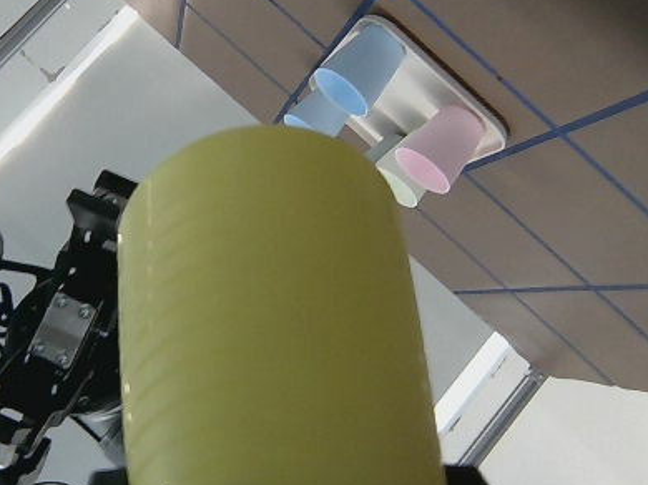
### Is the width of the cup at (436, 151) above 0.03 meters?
Yes.

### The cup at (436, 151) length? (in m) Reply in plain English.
Approximately 0.100 meters.

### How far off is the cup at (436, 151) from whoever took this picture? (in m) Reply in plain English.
About 0.867 meters.

